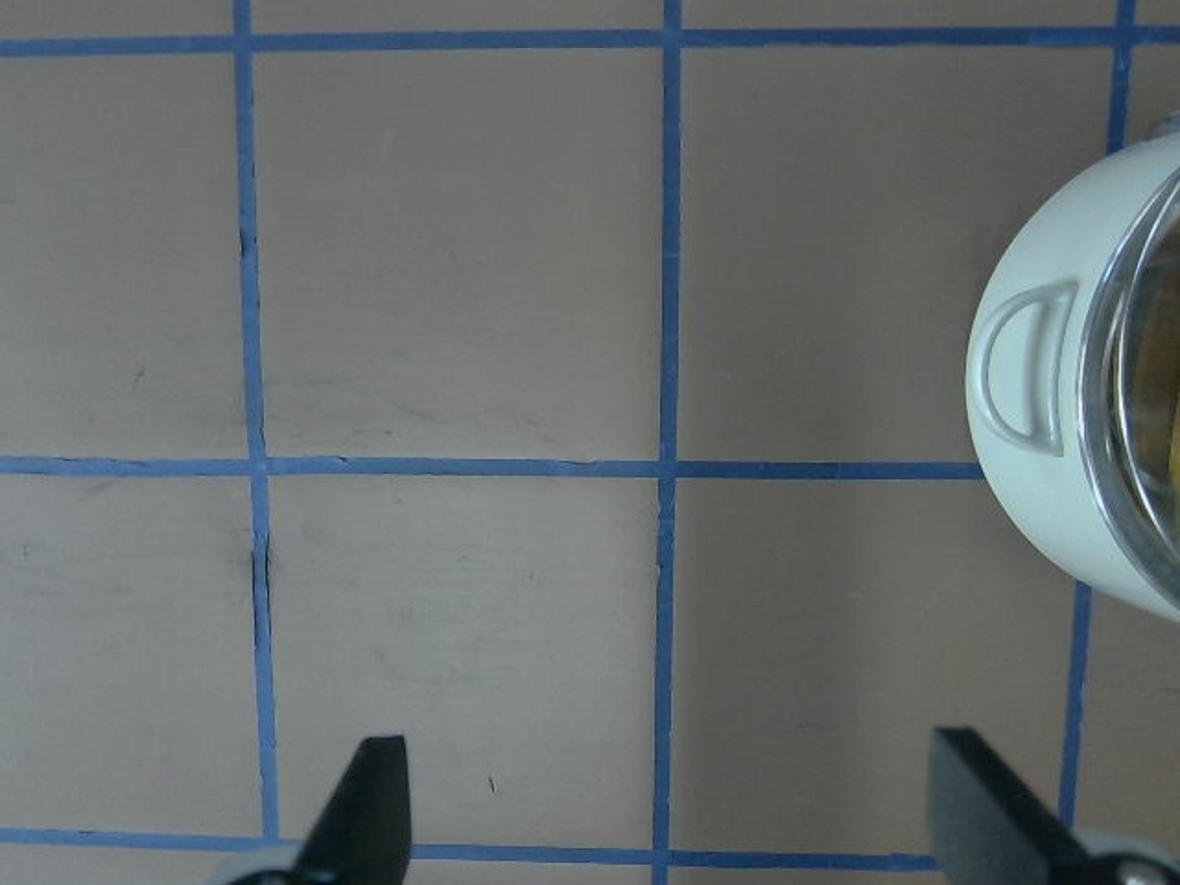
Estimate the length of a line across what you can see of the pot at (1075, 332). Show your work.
True size ≈ 18.9 cm
Edge pixels: (1073, 179), (1073, 574)
Size in the image = 574 - 179 = 395 px
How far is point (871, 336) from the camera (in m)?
0.477
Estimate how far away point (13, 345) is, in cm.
49.9
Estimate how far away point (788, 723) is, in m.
0.503
